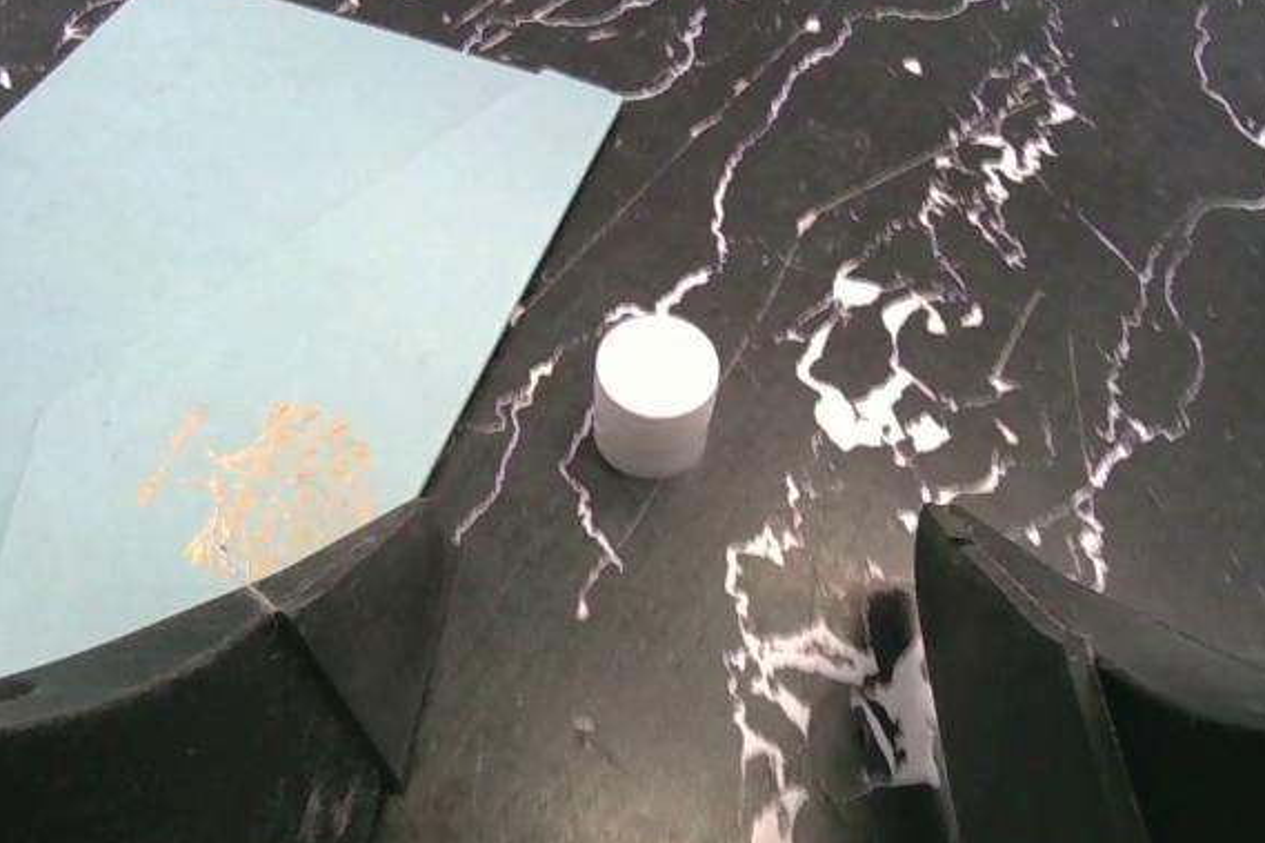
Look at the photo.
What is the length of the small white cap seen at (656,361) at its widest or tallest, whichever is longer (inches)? Probably 1 in.
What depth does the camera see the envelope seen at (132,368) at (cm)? Estimated at 16 cm.
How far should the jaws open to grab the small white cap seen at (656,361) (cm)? About 2 cm.
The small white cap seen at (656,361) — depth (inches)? The depth is 6 in.
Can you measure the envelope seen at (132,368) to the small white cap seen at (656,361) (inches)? Best guess: 4 in.
